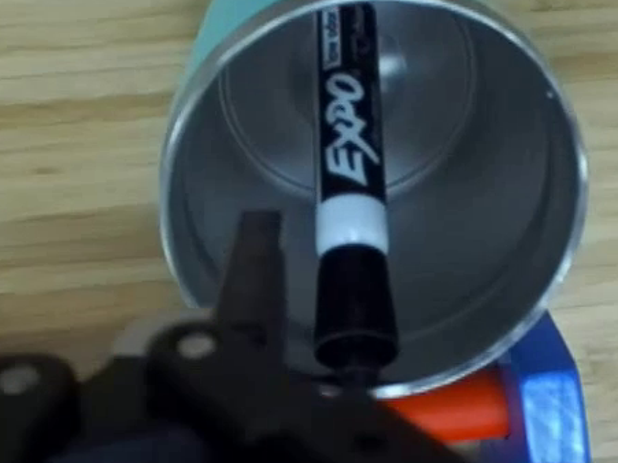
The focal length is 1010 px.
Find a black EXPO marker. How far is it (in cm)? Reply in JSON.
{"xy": [355, 304], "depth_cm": 21.3}
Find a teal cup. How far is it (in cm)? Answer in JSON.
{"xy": [483, 151], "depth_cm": 27.4}
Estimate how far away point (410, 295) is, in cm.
24.6
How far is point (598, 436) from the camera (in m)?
0.36
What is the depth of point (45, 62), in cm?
30.3
